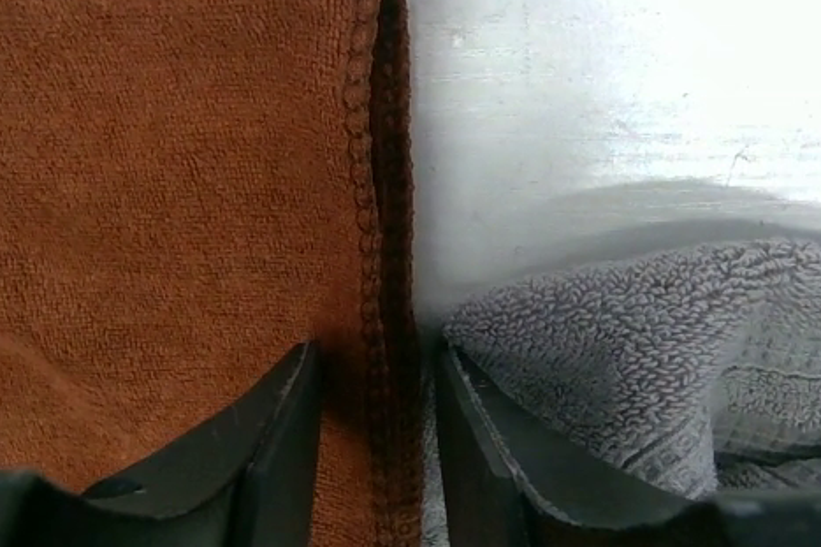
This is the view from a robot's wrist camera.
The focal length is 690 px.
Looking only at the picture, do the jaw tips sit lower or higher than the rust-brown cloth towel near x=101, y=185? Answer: Lower
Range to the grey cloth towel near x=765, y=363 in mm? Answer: 126
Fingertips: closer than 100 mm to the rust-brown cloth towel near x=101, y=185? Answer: Yes
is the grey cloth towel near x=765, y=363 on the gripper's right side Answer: Yes
